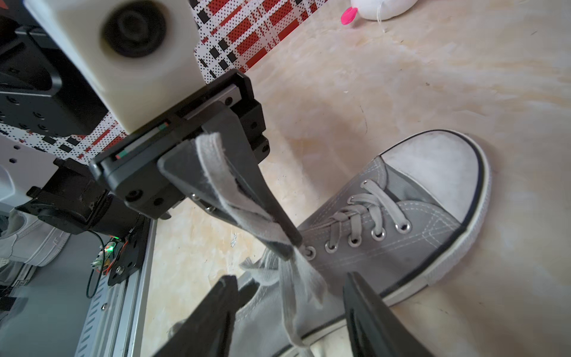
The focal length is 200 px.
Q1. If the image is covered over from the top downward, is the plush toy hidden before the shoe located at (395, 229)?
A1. Yes

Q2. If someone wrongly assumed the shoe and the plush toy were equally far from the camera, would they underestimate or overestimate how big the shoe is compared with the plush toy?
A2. Overestimate

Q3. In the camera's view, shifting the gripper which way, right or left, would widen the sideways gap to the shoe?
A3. Left

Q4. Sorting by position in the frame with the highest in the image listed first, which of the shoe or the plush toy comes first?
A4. The plush toy

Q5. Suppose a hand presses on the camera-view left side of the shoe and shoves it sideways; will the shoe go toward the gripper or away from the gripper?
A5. Away from the gripper

